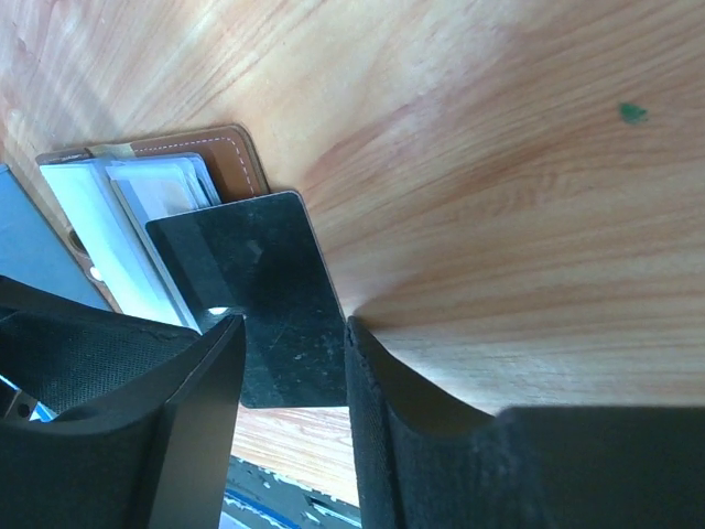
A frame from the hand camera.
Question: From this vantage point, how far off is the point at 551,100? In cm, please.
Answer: It's roughly 8 cm from the lens.

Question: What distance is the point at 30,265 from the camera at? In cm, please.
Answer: Maybe 28 cm.

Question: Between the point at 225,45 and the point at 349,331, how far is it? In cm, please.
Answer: Roughly 8 cm in a straight line.

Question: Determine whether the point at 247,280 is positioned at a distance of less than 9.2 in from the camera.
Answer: Yes.

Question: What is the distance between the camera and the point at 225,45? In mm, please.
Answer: Roughly 113 mm from the viewpoint.

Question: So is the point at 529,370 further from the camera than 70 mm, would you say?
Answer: Yes.

